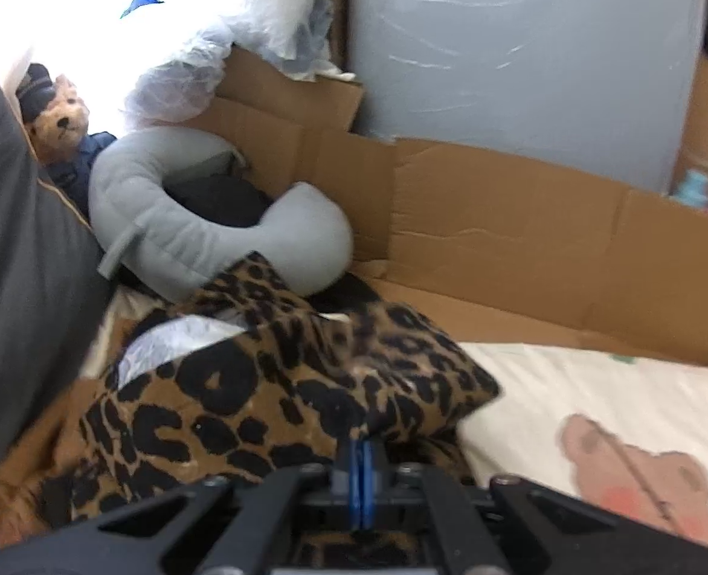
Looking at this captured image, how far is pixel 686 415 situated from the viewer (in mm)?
414

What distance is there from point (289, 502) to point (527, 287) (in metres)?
0.52

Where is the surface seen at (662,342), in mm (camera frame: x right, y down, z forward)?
(421, 61, 509)

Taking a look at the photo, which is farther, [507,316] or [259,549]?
[507,316]

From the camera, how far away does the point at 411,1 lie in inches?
15.54

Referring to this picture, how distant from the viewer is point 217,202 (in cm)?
48.1

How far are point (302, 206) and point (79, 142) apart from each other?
0.908 ft

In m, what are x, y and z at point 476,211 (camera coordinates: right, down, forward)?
(0.143, -0.092, 0.516)

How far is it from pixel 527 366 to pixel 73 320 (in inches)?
18.69

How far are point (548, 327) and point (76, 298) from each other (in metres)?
0.55

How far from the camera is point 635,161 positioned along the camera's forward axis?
0.46 m

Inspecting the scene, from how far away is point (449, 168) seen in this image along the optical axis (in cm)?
49.6

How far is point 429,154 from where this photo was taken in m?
0.49

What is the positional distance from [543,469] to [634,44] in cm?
45.0

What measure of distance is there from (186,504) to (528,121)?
1.665ft

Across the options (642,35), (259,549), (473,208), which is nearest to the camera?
(259,549)

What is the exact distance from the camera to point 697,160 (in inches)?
21.17

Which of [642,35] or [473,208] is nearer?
[642,35]

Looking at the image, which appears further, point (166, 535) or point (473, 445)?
point (473, 445)

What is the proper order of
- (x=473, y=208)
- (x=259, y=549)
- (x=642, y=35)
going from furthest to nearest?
(x=473, y=208) → (x=642, y=35) → (x=259, y=549)

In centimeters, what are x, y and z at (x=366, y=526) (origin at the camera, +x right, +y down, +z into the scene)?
(0.3, 5.3, 9.2)

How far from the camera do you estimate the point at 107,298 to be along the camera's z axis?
1.405ft

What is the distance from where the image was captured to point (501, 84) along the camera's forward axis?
1.456 feet
